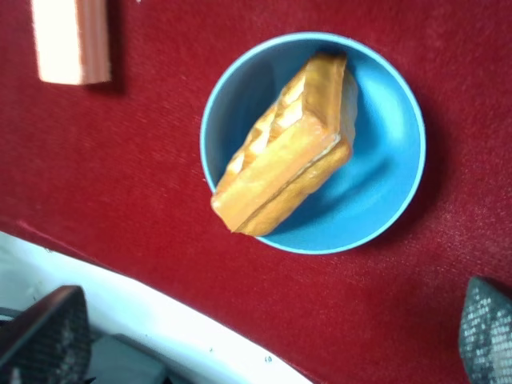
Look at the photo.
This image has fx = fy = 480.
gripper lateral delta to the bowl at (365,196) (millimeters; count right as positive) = 61
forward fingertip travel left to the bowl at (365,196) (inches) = 6.4
